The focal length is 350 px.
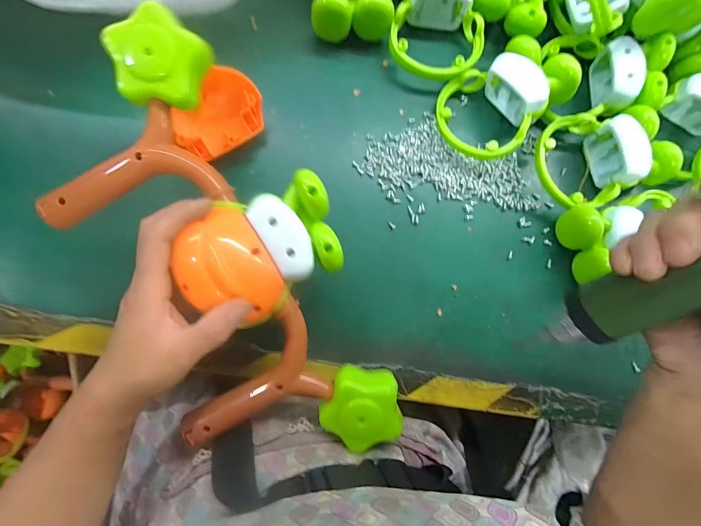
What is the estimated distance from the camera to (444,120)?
0.370 meters

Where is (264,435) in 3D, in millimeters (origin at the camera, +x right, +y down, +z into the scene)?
(-73, 145, 297)

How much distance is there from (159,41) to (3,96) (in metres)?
0.223

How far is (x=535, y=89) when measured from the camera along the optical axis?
34.2 cm

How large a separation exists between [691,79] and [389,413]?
0.452 m

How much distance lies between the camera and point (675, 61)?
38.6 cm

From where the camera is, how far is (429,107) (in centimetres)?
37.9

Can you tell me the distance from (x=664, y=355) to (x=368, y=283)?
0.732 feet

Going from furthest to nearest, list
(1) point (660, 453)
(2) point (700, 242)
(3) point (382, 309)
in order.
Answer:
1. (3) point (382, 309)
2. (1) point (660, 453)
3. (2) point (700, 242)

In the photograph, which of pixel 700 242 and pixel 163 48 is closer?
pixel 700 242

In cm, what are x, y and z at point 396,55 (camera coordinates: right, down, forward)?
(4.8, -21.5, 36.6)

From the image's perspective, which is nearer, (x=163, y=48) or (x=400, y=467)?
(x=163, y=48)

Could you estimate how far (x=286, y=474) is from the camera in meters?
0.263

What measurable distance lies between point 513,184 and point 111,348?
390 mm

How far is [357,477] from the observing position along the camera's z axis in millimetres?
262

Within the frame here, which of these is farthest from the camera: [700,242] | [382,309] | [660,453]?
[382,309]

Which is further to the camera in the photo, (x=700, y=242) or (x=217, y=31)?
(x=217, y=31)

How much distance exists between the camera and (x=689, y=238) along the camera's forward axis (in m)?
0.186

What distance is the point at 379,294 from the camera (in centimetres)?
34.9

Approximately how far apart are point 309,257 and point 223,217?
0.068 metres

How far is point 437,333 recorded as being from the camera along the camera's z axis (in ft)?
1.152

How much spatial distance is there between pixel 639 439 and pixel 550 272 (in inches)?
6.55

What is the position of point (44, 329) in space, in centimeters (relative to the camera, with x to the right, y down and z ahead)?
(-26.9, 5.9, 30.9)
